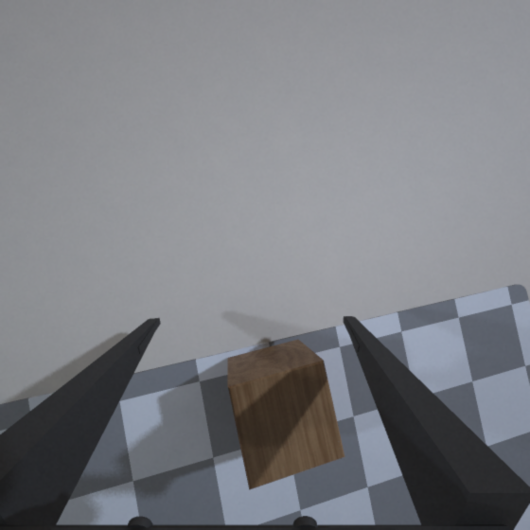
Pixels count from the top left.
Input: left/right distance from the fingertips to point column 418, row 10
(in centimeters) A rough figure will do.
Output: right: 14
Input: What's the offset between my fingertips and the cube at column 282, row 412, per axis of my own frame in centimeters? A rough figure will do.
Output: right: 2, down: 3 and back: 3
Input: Identify whether the end effector should move up or down in the wrist image to point at point column 191, row 59.
Output: up
Input: If the gripper moves 4.5 cm in the direction it points, is it still short of point column 191, row 59, or not? Return a boolean.
Output: true
Input: I need to point straight at point column 26, row 24. How much left/right, how much up/down in centimeters? A rough figure will do.
Output: left: 16 and up: 17
